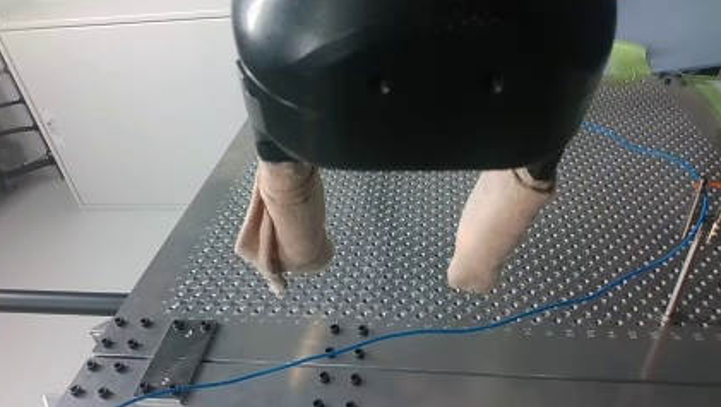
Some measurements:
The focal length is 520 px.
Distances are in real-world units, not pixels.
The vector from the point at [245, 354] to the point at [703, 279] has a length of 49.3 cm.
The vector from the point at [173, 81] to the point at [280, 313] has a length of 127.8 cm.
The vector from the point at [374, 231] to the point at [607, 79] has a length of 62.3 cm.
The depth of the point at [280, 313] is 57.1 cm.
